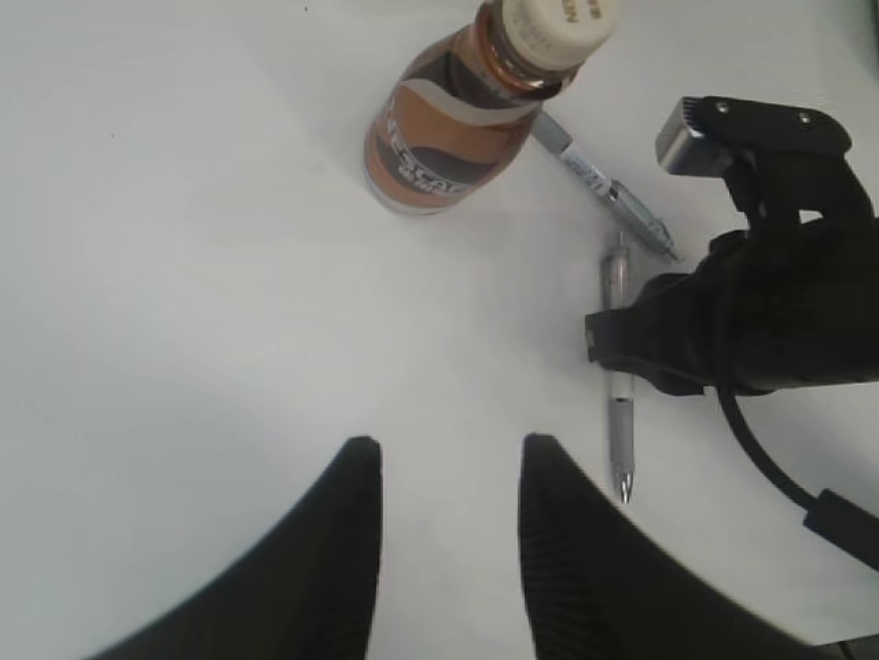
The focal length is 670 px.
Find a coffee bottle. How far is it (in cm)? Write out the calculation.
Pixel: (459, 113)
Edge pixels: (429, 46), (531, 126)
Size in pixels = √((531 − 429)² + (126 − 46)²) = 130 px
True size ≈ 5.0 cm
Distance = focal length × true size ÷ size in pixels = 670 × 5.0 ÷ 130 = 25.8 cm
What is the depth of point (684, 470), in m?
0.39
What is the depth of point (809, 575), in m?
0.41
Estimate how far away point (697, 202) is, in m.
0.41
